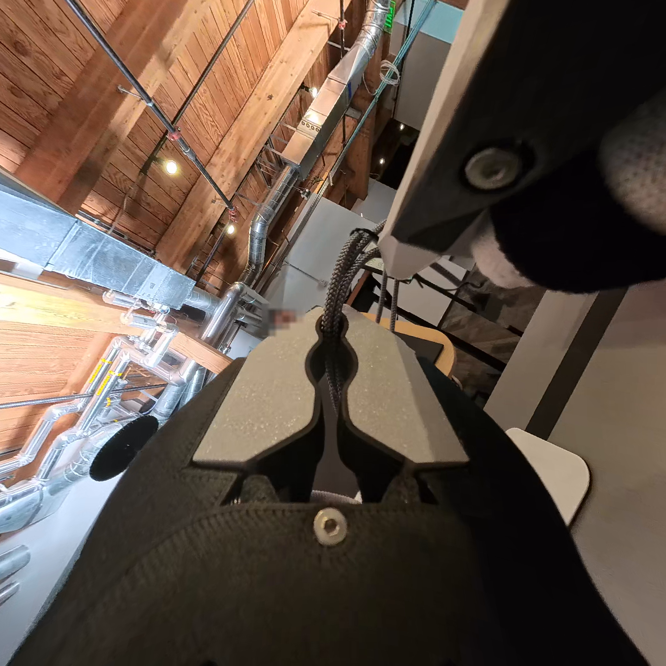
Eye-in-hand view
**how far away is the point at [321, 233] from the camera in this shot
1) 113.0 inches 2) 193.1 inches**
2) 193.1 inches

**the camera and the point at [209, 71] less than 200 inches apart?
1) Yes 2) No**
1) Yes

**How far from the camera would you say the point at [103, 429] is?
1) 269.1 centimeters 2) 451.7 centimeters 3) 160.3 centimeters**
1) 269.1 centimeters

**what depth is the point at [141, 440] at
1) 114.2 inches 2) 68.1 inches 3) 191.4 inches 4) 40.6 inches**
2) 68.1 inches

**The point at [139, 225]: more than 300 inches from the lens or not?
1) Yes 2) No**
2) No

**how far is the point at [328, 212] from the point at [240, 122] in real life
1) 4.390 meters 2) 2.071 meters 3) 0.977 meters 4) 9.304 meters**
2) 2.071 meters

